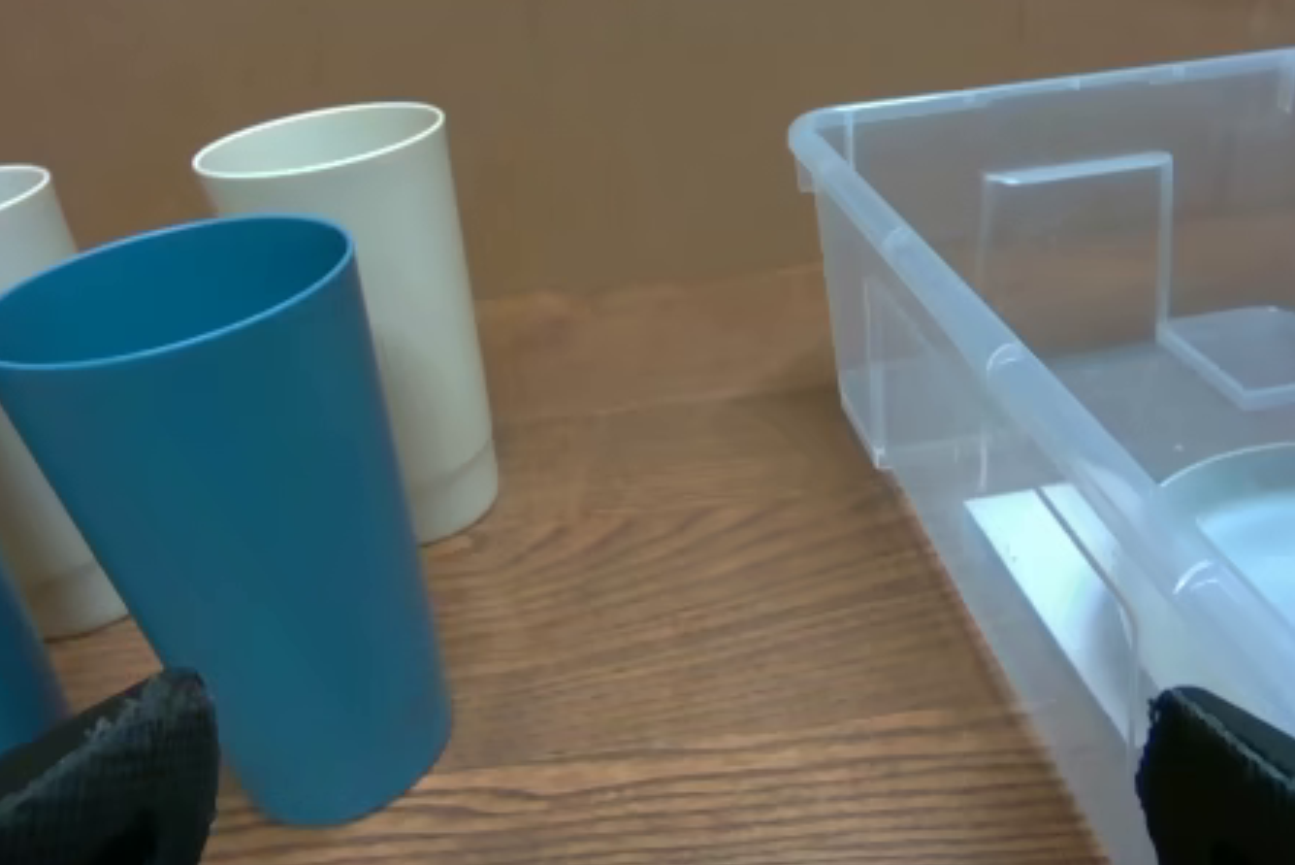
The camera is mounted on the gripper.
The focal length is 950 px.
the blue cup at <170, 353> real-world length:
0.178 m.
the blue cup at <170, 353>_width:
0.077 m.
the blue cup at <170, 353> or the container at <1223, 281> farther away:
The container.
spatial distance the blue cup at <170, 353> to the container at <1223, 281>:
0.466 m.
